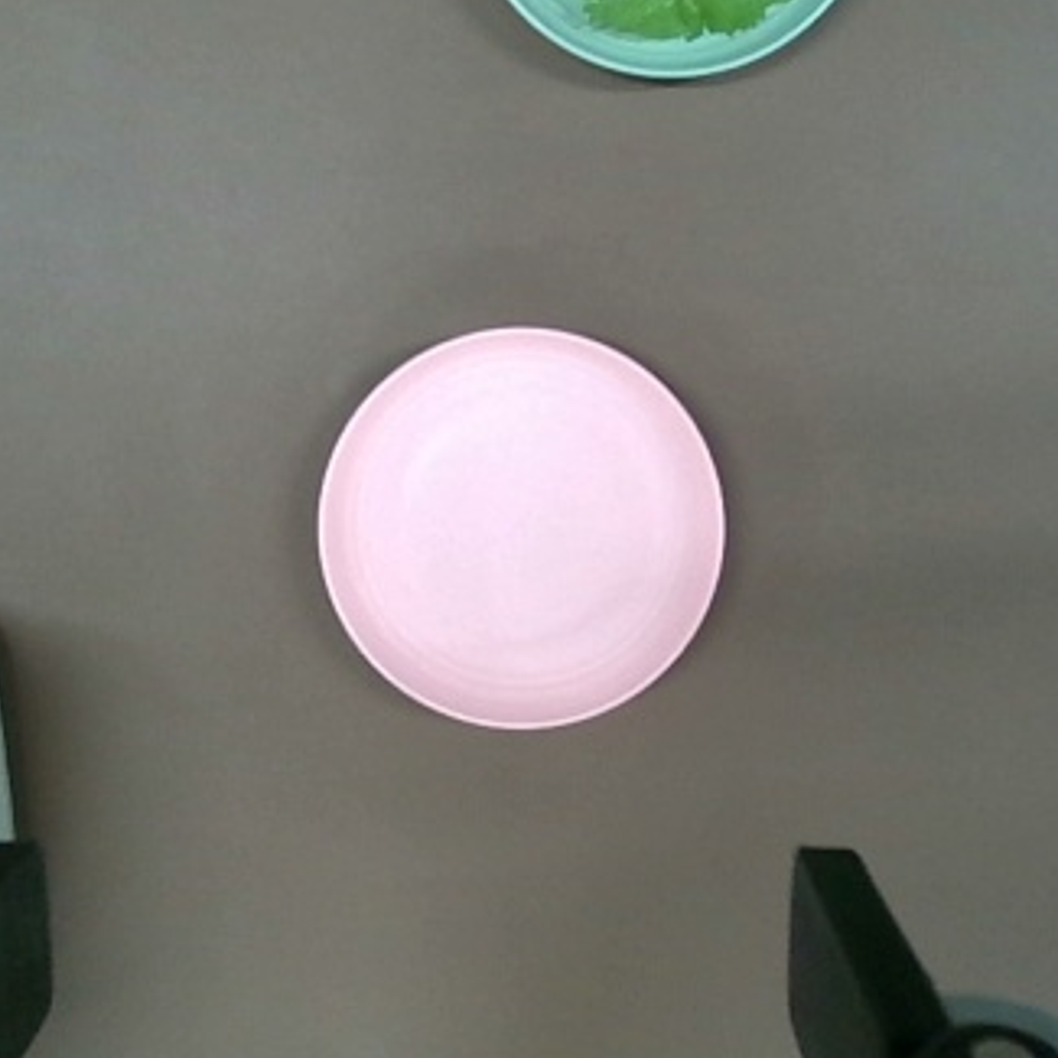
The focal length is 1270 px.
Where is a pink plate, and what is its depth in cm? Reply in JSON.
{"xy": [522, 489], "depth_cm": 63.9}
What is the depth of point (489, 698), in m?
0.642
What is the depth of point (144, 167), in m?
0.622
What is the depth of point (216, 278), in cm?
62.9
